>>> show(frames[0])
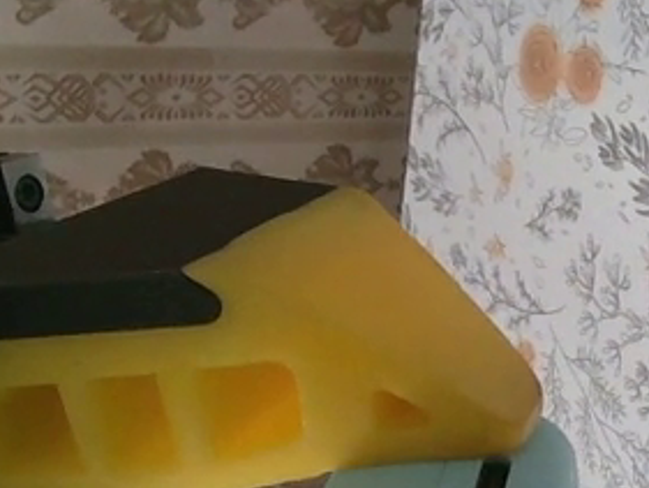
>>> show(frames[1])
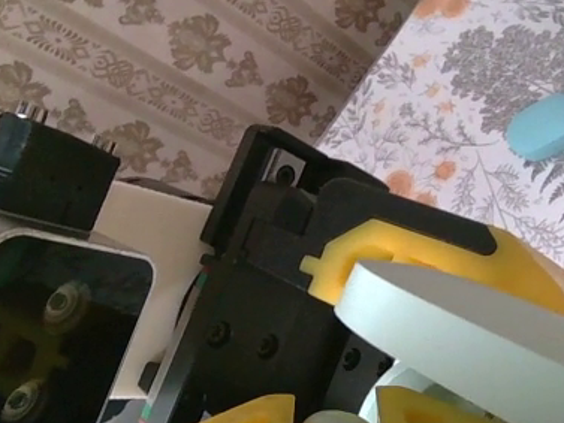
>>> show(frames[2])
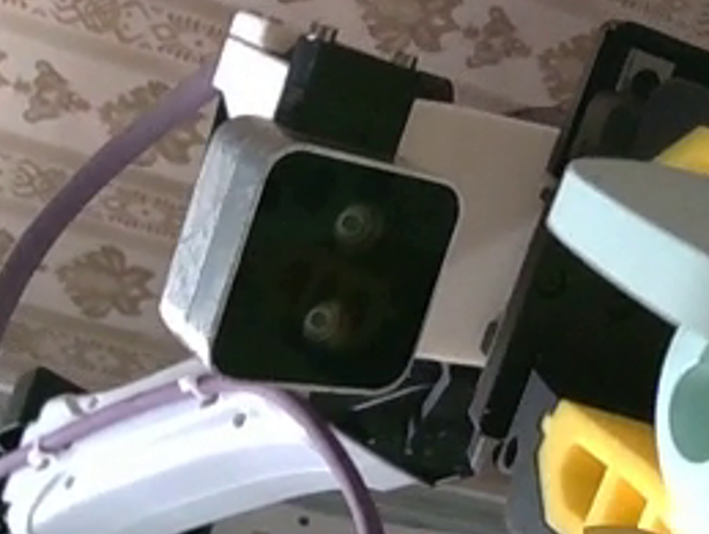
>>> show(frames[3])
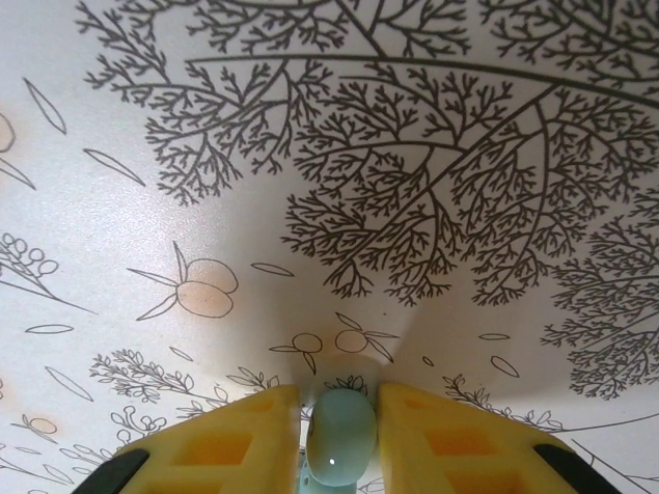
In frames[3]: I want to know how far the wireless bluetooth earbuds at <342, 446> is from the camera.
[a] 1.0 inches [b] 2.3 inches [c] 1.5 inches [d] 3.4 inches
[d] 3.4 inches
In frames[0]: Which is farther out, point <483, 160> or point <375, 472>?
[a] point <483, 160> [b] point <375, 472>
[a] point <483, 160>
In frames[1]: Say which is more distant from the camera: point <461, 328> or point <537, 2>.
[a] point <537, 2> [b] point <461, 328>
[a] point <537, 2>
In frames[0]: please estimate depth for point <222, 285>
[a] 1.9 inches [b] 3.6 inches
[b] 3.6 inches
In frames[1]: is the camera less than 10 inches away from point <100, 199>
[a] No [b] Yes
[b] Yes
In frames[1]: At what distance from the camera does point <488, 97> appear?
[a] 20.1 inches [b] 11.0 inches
[a] 20.1 inches
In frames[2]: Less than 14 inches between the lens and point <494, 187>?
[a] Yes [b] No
[a] Yes
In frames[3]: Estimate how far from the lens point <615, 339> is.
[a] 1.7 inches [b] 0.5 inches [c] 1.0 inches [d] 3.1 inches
[d] 3.1 inches
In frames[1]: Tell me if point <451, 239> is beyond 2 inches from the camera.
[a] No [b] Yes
[b] Yes
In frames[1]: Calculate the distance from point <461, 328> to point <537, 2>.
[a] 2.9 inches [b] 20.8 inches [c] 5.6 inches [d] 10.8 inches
[b] 20.8 inches
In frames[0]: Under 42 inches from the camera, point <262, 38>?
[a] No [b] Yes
[b] Yes
